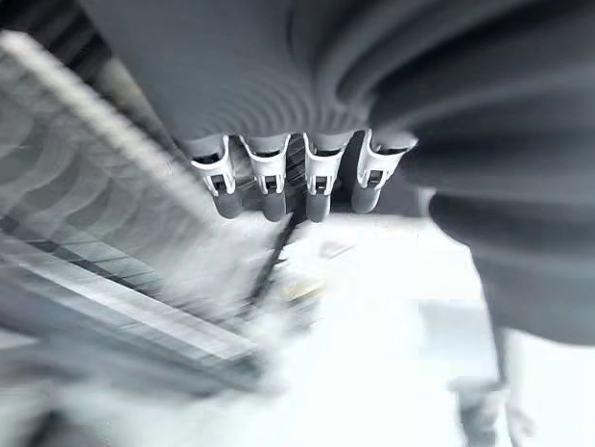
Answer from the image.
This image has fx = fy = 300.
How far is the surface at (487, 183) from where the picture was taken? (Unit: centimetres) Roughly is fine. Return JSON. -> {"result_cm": 8}
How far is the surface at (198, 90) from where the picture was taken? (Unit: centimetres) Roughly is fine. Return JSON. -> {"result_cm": 8}
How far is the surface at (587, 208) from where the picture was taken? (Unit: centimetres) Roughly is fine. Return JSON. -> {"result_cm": 7}
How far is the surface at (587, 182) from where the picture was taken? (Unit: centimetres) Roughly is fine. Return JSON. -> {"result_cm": 7}
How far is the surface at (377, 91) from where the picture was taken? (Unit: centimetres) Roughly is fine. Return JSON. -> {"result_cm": 7}
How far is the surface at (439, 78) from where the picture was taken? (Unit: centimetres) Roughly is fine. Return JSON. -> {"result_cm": 5}
